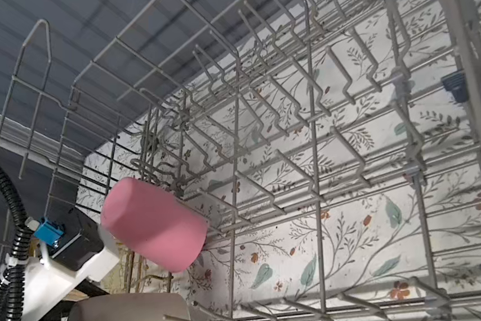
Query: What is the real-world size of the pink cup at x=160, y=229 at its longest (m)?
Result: 0.117 m
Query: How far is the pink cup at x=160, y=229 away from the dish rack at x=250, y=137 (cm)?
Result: 18.4 cm
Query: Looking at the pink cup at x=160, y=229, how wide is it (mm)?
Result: 69 mm
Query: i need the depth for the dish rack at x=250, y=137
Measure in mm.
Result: 511 mm
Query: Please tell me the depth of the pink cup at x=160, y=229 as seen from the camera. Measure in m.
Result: 0.409 m
